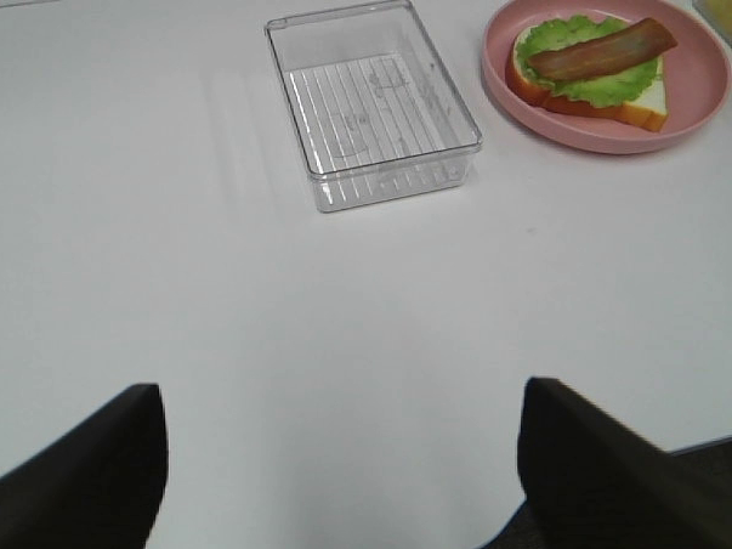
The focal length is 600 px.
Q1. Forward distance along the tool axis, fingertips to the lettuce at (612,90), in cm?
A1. roughly 33.3 cm

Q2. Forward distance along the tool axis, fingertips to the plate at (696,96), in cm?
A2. roughly 35.0 cm

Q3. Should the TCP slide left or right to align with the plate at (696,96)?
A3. right

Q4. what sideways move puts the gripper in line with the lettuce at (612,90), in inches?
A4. right by 7.6 in

